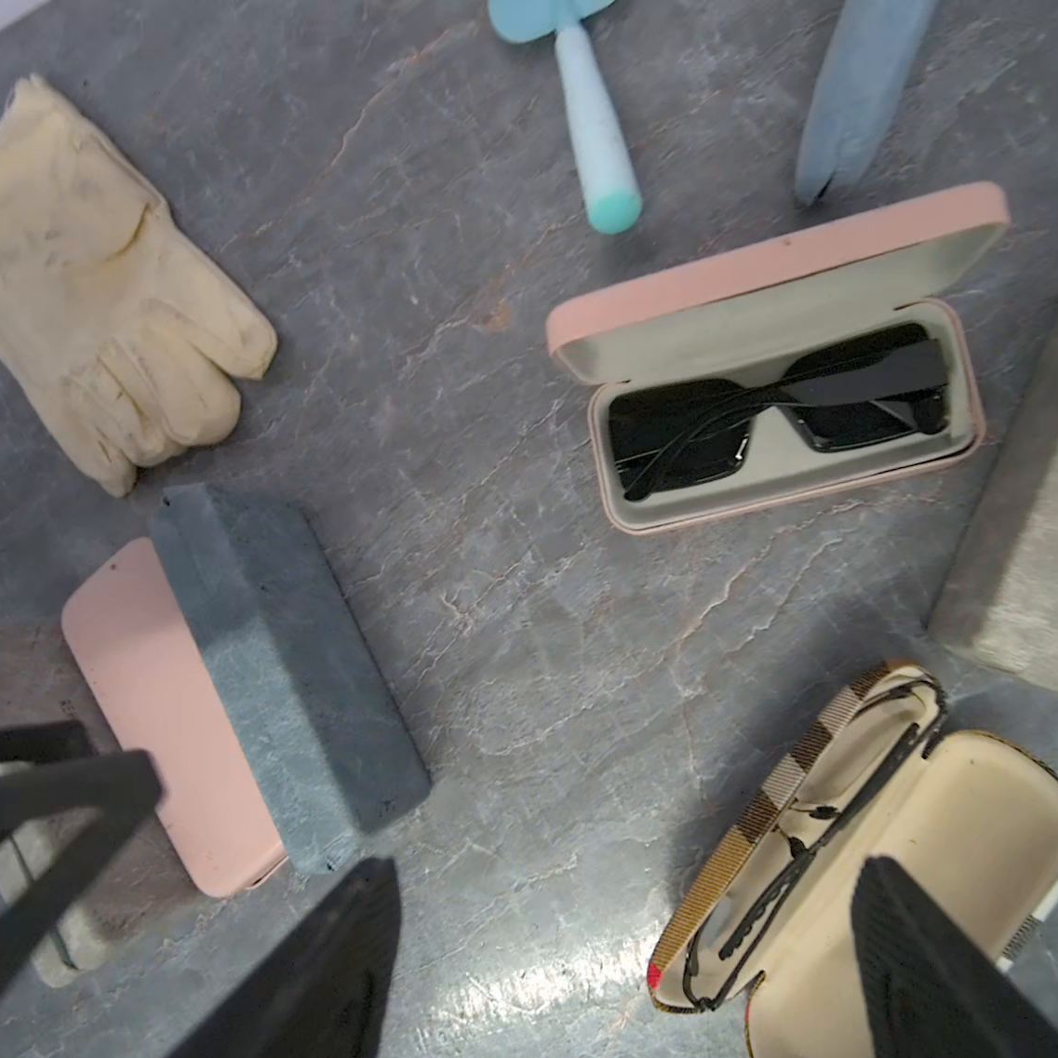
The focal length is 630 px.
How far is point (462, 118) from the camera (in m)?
0.334
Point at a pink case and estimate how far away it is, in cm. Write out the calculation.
Location: (134, 649)
Endpoints: (99, 570), (239, 890)
Size in pixels = √((239 − 99)² + (890 − 570)²) = 349 px
Physical size ≈ 16.2 cm
Distance = focal length × physical size / size in pixels = 630 × 16.2 / 349 = 29.2 cm
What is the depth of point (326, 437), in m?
0.332
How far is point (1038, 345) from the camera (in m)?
0.277
